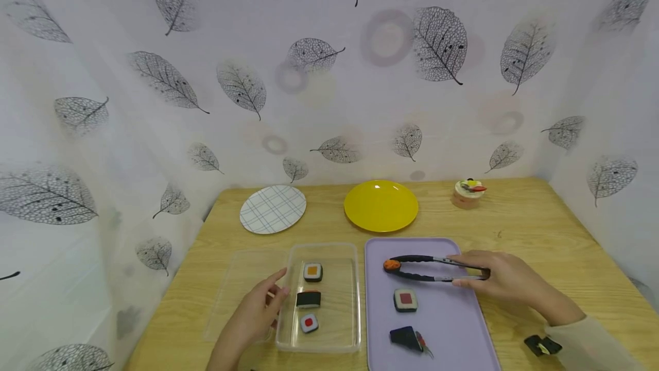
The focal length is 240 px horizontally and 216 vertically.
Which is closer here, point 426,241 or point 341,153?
point 426,241

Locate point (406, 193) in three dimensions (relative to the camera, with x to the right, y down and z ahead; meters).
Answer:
(0.201, 0.023, 0.644)

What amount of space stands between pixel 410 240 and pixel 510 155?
14.75 inches

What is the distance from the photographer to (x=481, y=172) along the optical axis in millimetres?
695

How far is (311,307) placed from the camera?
20.06 inches

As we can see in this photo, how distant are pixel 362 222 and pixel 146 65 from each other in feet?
2.059

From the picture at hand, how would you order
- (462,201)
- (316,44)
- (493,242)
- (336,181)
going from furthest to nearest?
(336,181), (462,201), (493,242), (316,44)

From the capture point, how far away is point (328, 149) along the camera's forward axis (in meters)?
0.676

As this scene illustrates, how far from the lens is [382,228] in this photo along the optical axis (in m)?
0.629

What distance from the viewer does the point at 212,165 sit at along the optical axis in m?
0.742

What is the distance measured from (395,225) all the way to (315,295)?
0.272m

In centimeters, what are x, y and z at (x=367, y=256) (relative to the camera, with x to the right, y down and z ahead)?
(8.9, 18.6, 57.5)

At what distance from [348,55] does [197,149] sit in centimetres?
49.8

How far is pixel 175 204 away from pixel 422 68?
0.671 m

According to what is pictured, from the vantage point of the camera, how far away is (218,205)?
30.10 inches

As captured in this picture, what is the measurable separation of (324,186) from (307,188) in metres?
0.055

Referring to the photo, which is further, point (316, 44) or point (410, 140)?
point (410, 140)

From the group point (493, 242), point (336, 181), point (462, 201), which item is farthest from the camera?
point (336, 181)

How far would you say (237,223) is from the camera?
2.296 feet

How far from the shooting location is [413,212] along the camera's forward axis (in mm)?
636

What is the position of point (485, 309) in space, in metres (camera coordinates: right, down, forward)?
(0.299, 0.266, 0.469)

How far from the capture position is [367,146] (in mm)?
660

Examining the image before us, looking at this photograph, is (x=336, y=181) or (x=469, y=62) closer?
(x=469, y=62)
